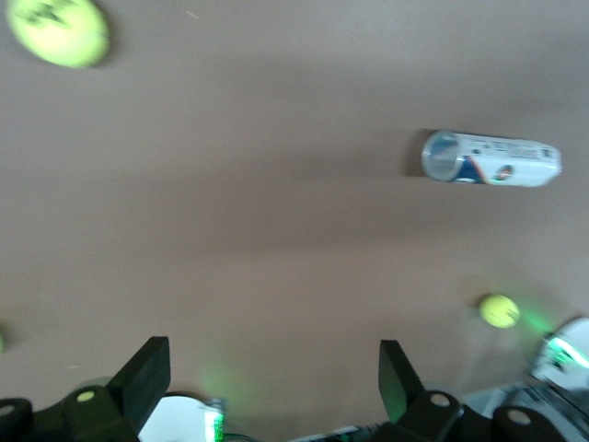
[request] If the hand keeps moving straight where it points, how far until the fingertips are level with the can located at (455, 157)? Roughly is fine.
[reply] approximately 34 centimeters
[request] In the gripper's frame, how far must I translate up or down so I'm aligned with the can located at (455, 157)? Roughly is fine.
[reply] up: 13 centimeters
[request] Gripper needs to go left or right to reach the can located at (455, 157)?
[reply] right
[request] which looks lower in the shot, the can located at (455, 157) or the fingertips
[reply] the fingertips
